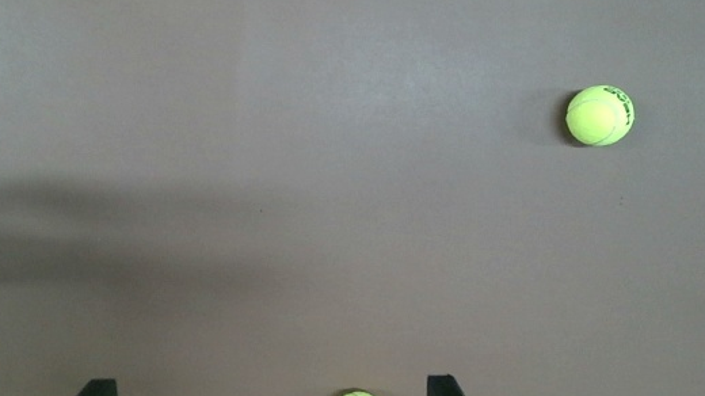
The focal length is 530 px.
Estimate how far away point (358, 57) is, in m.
0.607
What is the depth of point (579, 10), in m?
0.595
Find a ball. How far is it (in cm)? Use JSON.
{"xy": [601, 115], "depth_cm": 55.7}
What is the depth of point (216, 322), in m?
0.654
